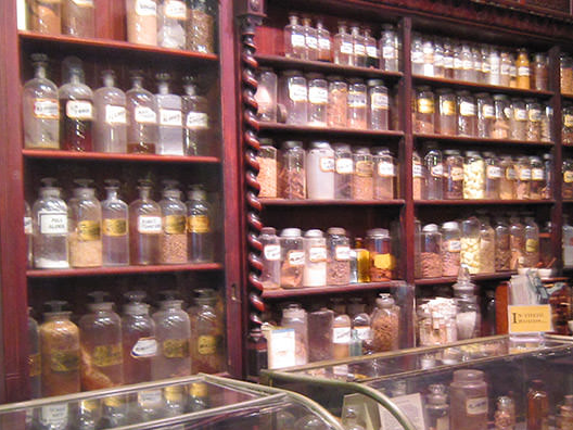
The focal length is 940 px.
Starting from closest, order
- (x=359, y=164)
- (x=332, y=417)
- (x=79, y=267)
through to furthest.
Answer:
(x=332, y=417), (x=79, y=267), (x=359, y=164)

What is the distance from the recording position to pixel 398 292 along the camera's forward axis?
4.11m

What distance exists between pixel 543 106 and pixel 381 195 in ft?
4.18

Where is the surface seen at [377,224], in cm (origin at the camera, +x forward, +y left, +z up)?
(427, -42, -4)

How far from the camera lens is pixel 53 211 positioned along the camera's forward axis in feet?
10.1

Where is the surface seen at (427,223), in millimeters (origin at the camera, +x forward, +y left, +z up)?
(4403, -667, -39)

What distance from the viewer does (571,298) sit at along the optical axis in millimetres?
4560

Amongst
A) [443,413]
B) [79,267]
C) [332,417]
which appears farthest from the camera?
[79,267]

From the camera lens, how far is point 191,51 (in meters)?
3.40

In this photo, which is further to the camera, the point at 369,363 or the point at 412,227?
the point at 412,227

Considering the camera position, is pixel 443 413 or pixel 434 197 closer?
pixel 443 413

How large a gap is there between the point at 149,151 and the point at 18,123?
0.51 m

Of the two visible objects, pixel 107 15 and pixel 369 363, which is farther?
pixel 107 15

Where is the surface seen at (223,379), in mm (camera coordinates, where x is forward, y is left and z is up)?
(2464, 165, -433)

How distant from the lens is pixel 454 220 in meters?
4.53

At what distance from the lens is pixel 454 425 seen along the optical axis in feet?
8.67

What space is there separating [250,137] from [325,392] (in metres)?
1.22

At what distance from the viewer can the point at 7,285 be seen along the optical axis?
114 inches

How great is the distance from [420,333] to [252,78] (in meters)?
1.44

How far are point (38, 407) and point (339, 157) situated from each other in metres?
2.10

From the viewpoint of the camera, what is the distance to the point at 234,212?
339 cm

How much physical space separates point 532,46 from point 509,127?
0.53 m

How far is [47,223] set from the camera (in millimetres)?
3068
